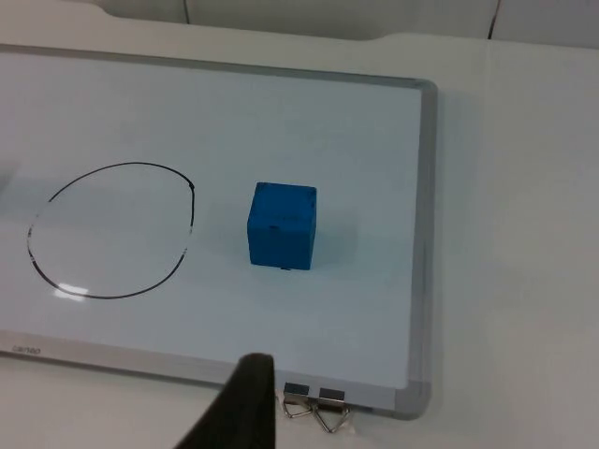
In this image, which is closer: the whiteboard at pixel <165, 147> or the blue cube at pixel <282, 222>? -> The blue cube.
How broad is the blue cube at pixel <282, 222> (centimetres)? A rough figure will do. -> About 5 cm.
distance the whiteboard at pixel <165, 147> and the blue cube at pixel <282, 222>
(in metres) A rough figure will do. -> About 0.20 m.
